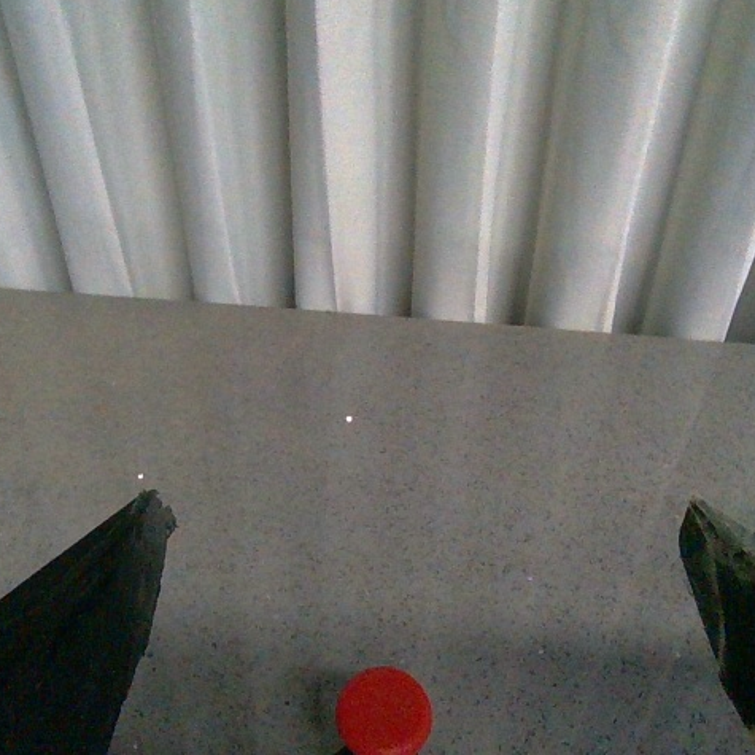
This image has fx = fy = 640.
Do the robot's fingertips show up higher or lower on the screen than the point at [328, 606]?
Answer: higher
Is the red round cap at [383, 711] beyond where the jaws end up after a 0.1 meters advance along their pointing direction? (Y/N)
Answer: N
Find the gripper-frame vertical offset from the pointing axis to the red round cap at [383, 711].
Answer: 0.163 meters down
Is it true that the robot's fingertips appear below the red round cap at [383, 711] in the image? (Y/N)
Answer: N
